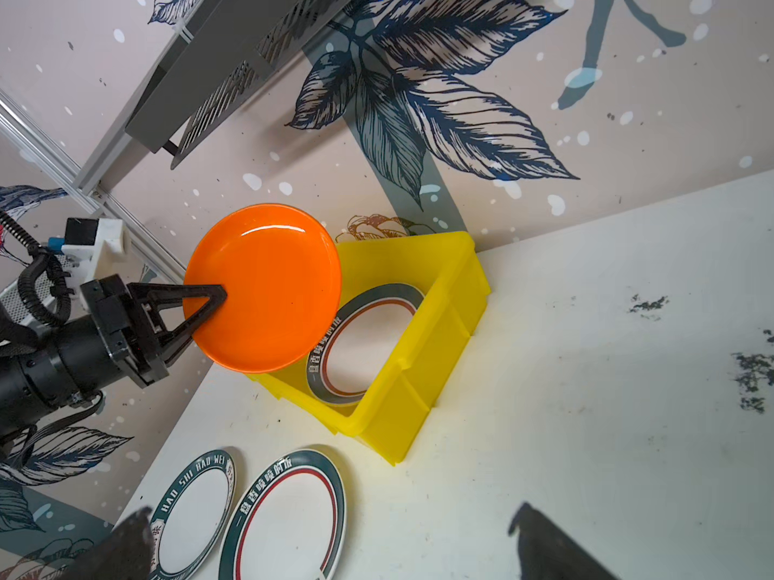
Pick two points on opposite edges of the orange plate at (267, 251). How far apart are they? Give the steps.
Physical size: about 14.8 cm
Opposite edges: (252, 206), (277, 369)
Size in pixels = sqrt((277 - 252)^2 + (369 - 206)^2) = 165 px
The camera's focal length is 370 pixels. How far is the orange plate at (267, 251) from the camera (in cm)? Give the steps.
Depth = focal length * physical size / size in pixels = 370 * 14.8 / 165 = 33.2 cm
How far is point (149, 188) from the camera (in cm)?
71.2
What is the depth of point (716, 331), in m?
0.29
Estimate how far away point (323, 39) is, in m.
0.43
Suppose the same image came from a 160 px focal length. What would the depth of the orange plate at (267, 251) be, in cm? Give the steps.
Depth = focal length * physical size / size in pixels = 160 * 14.8 / 165 = 14.4 cm
